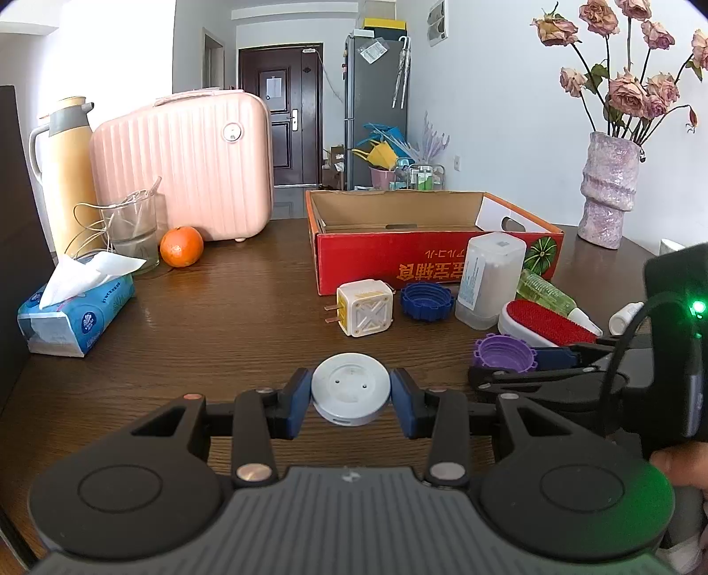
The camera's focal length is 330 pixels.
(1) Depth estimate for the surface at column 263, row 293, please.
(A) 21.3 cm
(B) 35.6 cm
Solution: (B) 35.6 cm
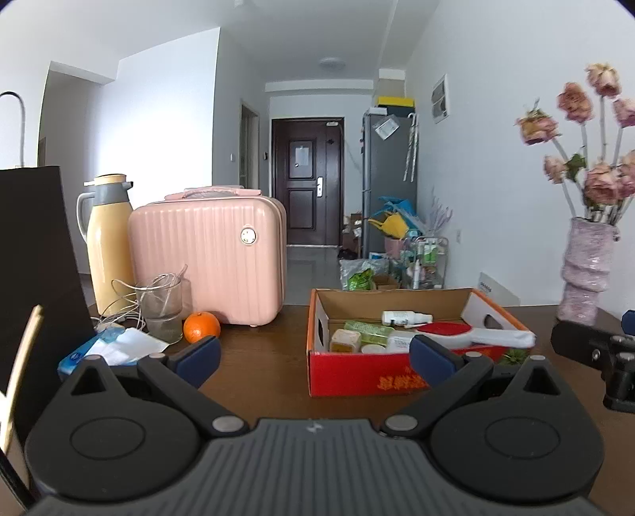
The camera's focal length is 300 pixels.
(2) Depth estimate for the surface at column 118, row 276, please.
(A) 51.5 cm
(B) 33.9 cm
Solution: (A) 51.5 cm
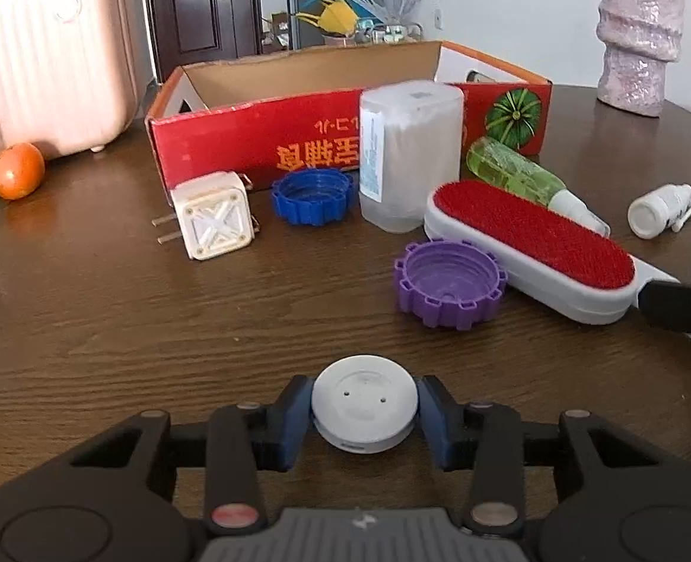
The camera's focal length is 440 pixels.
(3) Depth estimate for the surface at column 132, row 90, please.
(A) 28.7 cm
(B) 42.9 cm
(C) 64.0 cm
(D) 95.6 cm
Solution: (B) 42.9 cm
